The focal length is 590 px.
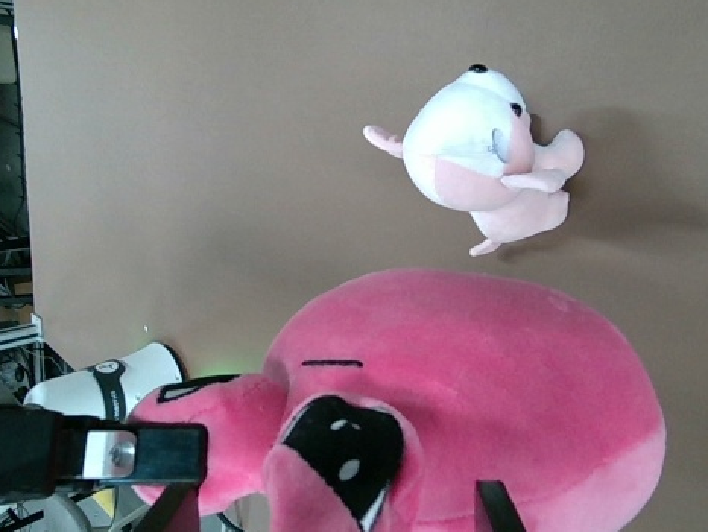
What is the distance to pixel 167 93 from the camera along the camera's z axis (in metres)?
0.998

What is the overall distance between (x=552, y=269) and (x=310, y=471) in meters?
0.471

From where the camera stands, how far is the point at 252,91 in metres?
0.849

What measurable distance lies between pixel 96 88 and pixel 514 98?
969mm

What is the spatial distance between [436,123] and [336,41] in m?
0.339

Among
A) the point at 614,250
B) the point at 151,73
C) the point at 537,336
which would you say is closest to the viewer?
the point at 537,336

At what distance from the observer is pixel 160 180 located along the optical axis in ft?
3.465

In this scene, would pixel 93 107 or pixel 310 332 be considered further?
pixel 93 107

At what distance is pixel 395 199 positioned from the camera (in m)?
0.700

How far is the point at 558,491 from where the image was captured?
0.210 m

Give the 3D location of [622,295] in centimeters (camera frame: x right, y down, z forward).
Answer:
(25.0, 2.8, 53.8)

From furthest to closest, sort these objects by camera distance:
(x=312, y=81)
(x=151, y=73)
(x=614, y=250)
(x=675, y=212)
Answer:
(x=151, y=73), (x=312, y=81), (x=614, y=250), (x=675, y=212)

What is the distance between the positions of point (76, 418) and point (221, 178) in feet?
2.468

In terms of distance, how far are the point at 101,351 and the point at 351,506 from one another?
1332mm

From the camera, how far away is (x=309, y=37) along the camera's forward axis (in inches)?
29.97

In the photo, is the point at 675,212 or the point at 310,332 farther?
the point at 675,212

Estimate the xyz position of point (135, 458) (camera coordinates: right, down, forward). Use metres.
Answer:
(-0.079, 0.069, 0.212)

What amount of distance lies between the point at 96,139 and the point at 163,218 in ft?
0.902

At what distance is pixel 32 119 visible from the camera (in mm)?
1409

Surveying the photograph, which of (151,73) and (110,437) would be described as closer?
(110,437)

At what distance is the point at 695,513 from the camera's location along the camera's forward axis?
518 mm

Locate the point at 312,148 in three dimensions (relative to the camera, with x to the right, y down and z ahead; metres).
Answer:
(-0.055, -0.155, 0.785)

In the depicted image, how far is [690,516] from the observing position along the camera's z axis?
20.54 inches
